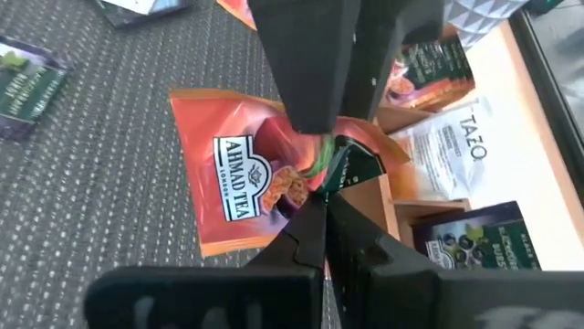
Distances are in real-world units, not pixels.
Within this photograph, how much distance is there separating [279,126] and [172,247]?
12.6 cm

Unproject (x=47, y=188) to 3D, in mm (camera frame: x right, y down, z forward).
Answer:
(-141, 14, 170)

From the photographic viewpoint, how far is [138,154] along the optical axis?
0.197 metres

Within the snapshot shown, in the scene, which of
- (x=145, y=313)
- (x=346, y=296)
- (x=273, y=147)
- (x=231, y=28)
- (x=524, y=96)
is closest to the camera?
(x=145, y=313)

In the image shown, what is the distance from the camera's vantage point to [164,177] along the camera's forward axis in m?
0.197

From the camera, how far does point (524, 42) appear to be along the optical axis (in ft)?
1.480

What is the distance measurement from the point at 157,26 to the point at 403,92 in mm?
209

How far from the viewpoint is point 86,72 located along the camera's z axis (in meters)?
0.205

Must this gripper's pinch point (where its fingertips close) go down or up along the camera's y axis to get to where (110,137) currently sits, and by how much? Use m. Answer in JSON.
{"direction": "up", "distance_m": 0.036}

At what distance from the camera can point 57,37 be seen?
206 mm

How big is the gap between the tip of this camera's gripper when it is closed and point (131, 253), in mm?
127

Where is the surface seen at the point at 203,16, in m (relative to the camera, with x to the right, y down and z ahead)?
(-0.077, -0.131, 0.262)

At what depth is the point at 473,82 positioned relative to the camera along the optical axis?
225 millimetres

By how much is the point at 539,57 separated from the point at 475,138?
13.23 inches

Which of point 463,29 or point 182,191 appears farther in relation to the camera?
point 463,29

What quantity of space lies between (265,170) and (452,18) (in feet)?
0.844

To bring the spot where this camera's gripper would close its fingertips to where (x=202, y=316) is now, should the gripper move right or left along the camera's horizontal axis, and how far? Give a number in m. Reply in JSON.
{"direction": "left", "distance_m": 0.021}

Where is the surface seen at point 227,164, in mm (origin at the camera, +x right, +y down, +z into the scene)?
(-21, 0, 101)

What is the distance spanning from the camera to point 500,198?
0.676 ft

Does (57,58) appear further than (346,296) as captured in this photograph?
Yes

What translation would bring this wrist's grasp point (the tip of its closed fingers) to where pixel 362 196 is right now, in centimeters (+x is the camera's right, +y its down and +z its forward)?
(4.4, 0.6, 11.8)

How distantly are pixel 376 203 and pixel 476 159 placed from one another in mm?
82

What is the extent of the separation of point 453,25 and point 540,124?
0.236 meters

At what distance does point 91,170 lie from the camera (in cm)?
18.3

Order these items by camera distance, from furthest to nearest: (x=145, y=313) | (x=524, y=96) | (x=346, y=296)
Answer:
(x=524, y=96) → (x=346, y=296) → (x=145, y=313)

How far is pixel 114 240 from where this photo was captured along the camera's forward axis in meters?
0.172

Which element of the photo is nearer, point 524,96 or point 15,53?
point 15,53
